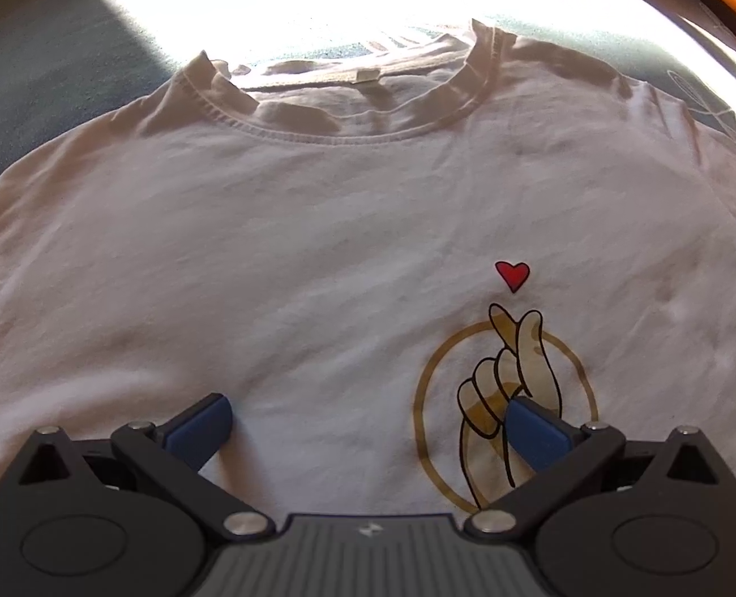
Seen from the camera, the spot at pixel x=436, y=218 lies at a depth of 7in.
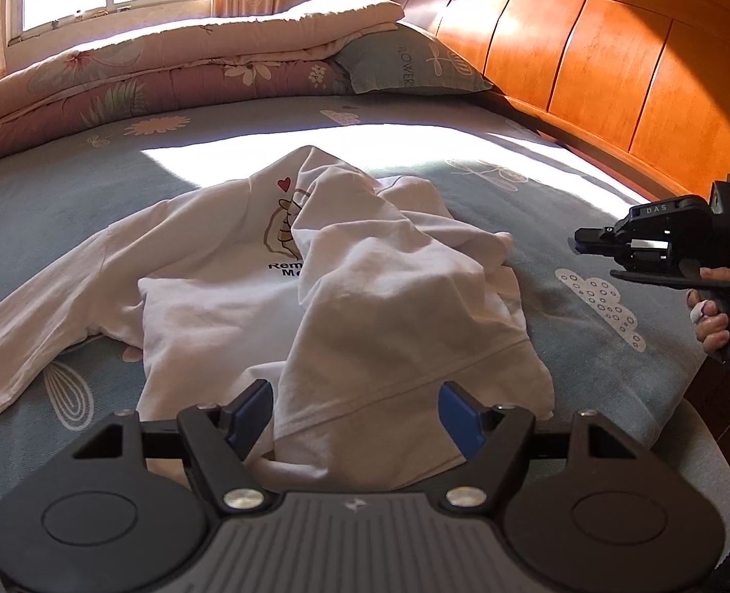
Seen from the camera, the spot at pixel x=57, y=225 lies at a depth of 14in.
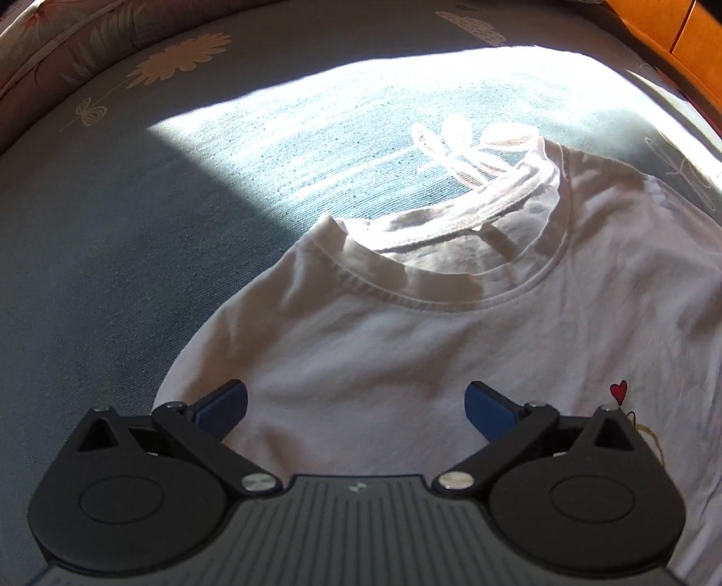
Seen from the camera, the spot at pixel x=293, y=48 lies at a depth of 11in.
